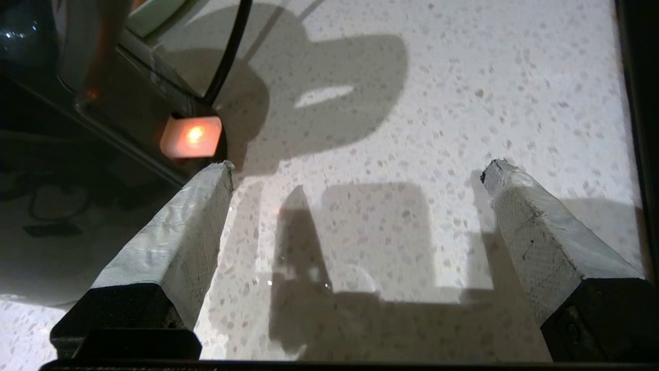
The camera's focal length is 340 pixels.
Question: Give a pixel on the orange light, and its distance along the optical axis in m.
Answer: (x=191, y=137), 0.14 m

